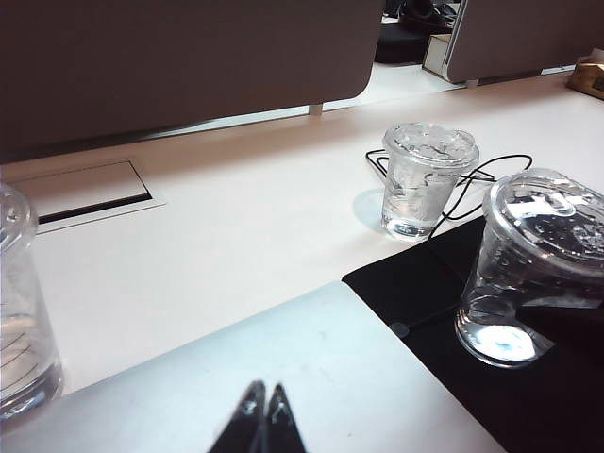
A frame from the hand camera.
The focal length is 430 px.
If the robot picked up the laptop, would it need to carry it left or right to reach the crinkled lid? right
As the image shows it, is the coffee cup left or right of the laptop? right
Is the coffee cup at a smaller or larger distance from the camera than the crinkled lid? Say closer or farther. closer
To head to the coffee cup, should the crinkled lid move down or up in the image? down
